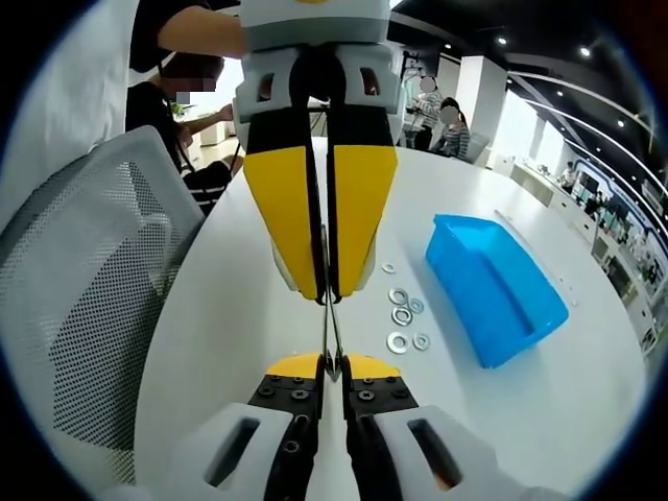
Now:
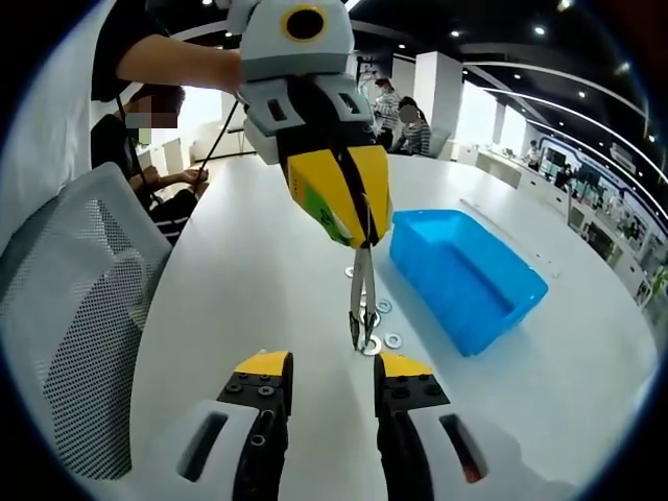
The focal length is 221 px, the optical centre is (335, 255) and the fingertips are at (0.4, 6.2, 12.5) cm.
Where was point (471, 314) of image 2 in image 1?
[494, 328]
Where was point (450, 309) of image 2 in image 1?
[476, 319]
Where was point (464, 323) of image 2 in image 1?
[488, 335]
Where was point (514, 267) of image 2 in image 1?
[539, 287]
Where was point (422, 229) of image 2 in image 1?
[460, 234]
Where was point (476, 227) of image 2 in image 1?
[510, 240]
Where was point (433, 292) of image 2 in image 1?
[463, 300]
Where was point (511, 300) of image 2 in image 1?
[533, 320]
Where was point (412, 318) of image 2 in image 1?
[441, 323]
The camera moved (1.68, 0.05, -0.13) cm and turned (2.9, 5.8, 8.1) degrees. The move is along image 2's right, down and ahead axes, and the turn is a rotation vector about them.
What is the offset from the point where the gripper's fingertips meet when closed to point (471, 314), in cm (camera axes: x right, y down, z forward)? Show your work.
Same point in image 1: (494, 328)
Lens distortion: too large to triangulate
Depth by eye: about 14.2 cm
Right of the camera: about 10.4 cm
Down from the camera: about 4.6 cm
Offset = (right, down, depth) - fingertips = (10.4, 4.6, 14.2) - (0.4, 6.2, 12.5) = (10.0, -1.6, 1.7) cm
Between the fingers? no
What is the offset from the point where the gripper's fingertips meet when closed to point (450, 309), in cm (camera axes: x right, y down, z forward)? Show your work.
Same point in image 1: (476, 319)
Lens distortion: too large to triangulate
Depth by eye: about 16.7 cm
Right of the camera: about 9.9 cm
Down from the camera: about 4.7 cm
Offset = (right, down, depth) - fingertips = (9.9, 4.7, 16.7) - (0.4, 6.2, 12.5) = (9.5, -1.5, 4.2) cm
Between the fingers? no
